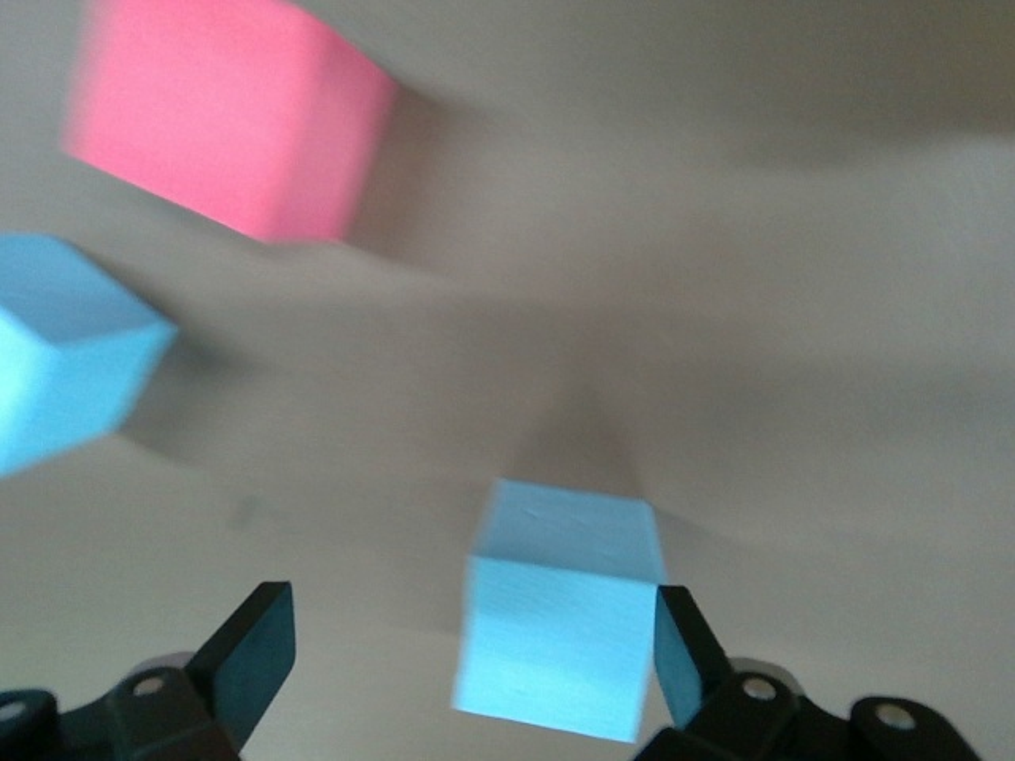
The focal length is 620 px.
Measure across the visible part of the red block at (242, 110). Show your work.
True size ≈ 11.6 cm
Endpoints: (82, 53), (373, 157)
Size in the image = √((373 − 82)² + (157 − 53)²) = 309 px
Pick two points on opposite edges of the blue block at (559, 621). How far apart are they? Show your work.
True size ≈ 8.2 cm
Endpoints: (543, 726), (579, 491)
Size in the image = √((579 − 543)² + (726 − 491)²) = 238 px
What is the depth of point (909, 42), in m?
0.193
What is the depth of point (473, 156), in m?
0.217
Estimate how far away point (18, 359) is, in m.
0.191
